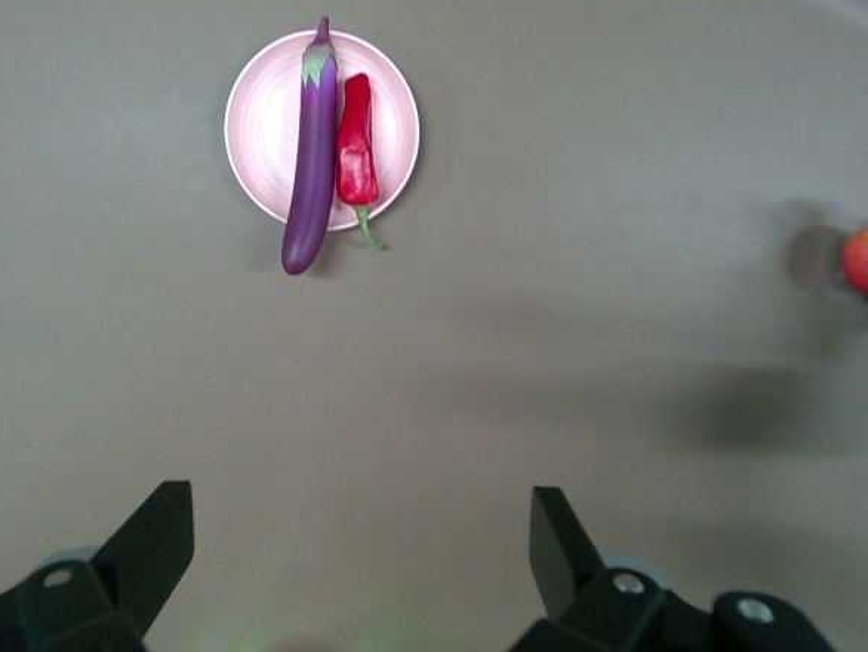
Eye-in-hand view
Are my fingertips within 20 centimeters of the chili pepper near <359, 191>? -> no
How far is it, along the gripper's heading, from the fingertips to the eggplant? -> Still 40.3 centimeters.
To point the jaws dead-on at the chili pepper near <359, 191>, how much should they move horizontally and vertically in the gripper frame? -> Move the gripper 3.0 centimeters to the left and 13.6 centimeters up.
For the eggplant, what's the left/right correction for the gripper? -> That's 7.3 centimeters to the left.
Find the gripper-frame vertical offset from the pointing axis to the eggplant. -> Target offset 13.7 centimeters up.
